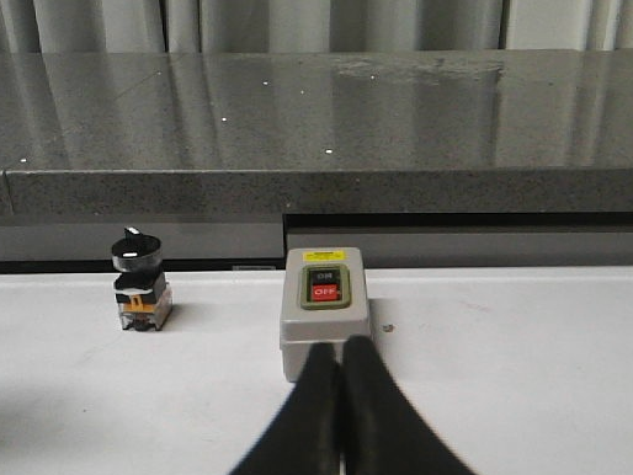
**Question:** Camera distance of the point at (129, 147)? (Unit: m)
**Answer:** roughly 0.577 m

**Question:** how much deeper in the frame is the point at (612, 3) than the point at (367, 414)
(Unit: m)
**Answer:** roughly 0.936 m

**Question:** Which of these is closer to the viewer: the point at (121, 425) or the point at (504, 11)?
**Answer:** the point at (121, 425)

